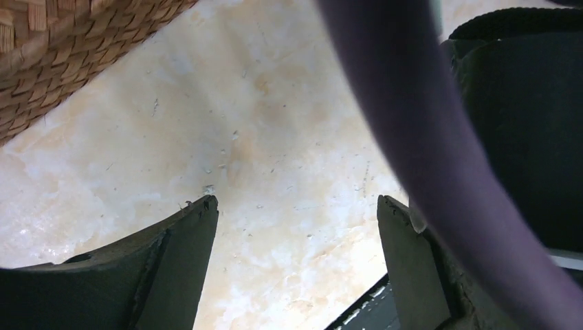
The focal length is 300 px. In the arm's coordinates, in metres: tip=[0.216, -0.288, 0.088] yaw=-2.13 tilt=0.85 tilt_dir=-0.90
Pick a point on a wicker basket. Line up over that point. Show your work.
Wicker basket: at (65, 37)
Spot straight below the gripper: (259, 183)
Error right in the picture ≈ -0.092 m
Error up in the picture ≈ 0.068 m
Picture right, in the arm's axes = (cos(yaw), sin(yaw)) = (cos(-2.13), sin(-2.13)) = (-0.531, -0.848)
Picture up, in the arm's axes = (-sin(yaw), cos(yaw)) = (0.848, -0.531)
Move = error right · picture right + error up · picture up = -0.092 · (-0.531, -0.848) + 0.068 · (0.848, -0.531) = (0.107, 0.042) m
New position = tip + move = (0.216, -0.288) + (0.107, 0.042) = (0.323, -0.246) m
Length of the move = √(0.107² + 0.042²) = 0.115 m
Lined up before the move (within 0.02 m)? 0.115 ≥ 0.02, so no
